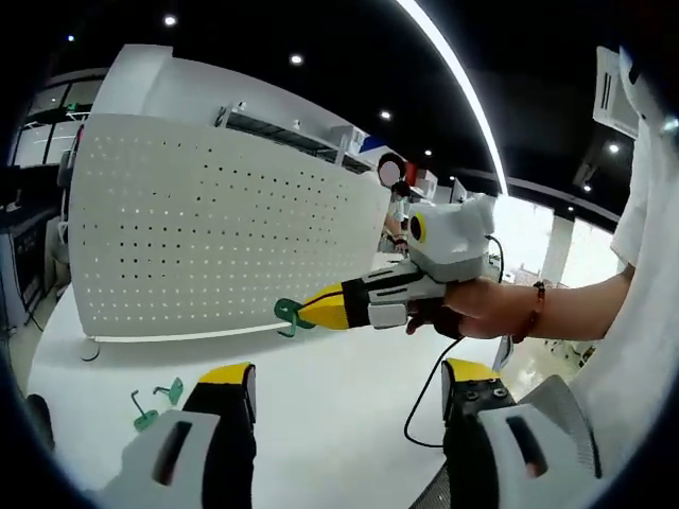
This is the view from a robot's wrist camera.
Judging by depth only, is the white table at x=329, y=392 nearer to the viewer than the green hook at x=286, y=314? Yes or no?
No.

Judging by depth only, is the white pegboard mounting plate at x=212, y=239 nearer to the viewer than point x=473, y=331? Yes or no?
No.

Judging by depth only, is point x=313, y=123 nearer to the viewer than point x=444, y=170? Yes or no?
Yes.

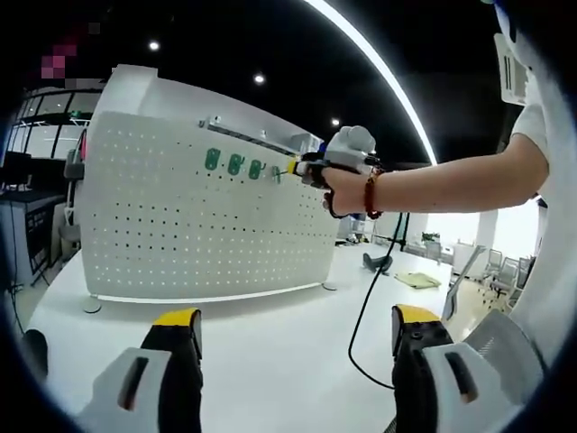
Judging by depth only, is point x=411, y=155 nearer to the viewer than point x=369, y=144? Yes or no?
No.

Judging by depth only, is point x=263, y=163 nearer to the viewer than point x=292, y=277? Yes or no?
Yes.

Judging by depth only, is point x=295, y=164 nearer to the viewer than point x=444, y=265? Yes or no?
Yes.

